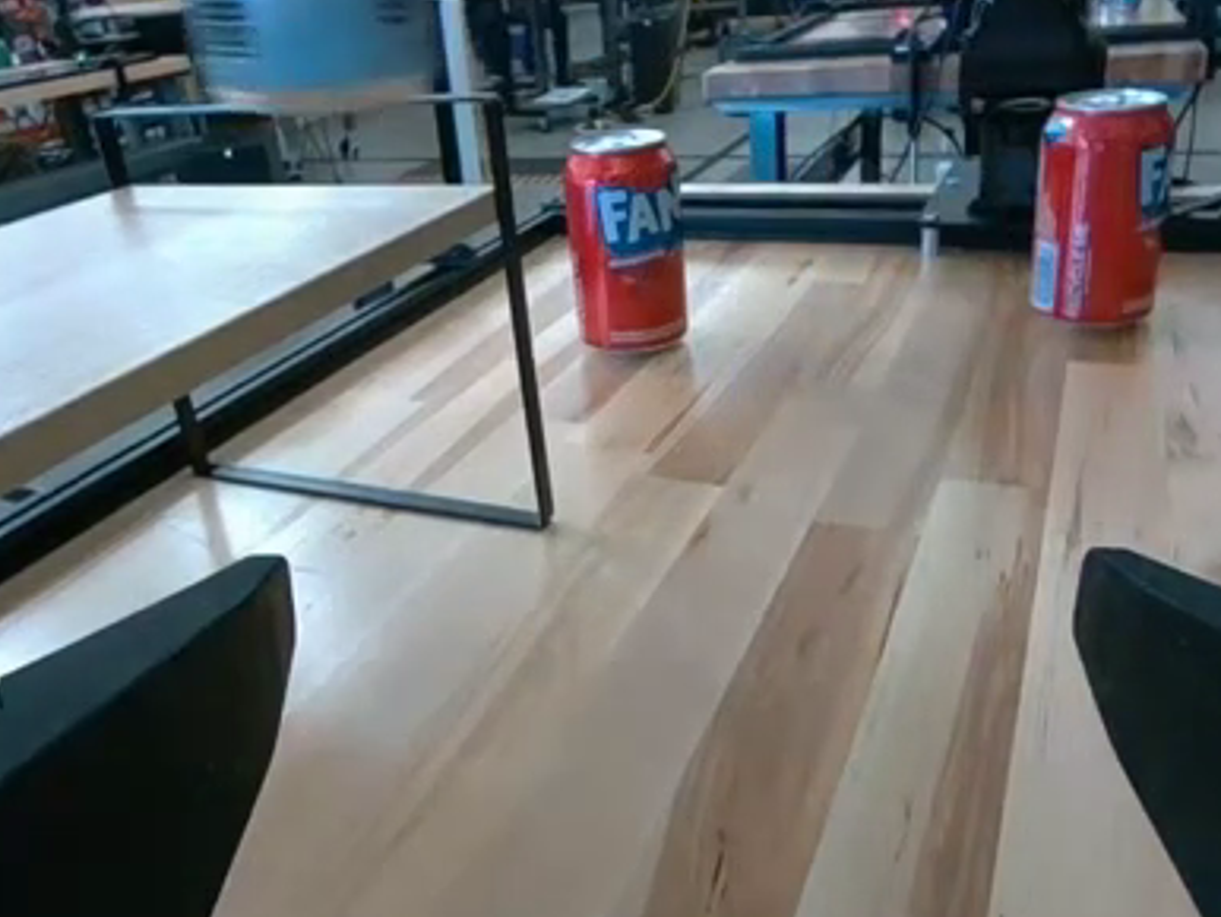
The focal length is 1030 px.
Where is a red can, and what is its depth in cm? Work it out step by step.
Pixel: (1108, 134)
Edge pixels: (1091, 324), (1112, 91)
Apparent span = sqrt((1112 - 1091)^2 + (324 - 91)^2) = 234 px
True span: about 12.4 cm
Distance = focal length * true span / apparent span = 1030 * 12.4 / 234 = 54.6 cm
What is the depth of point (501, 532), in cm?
44.4
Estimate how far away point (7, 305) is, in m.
0.302
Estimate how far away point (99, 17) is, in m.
3.372
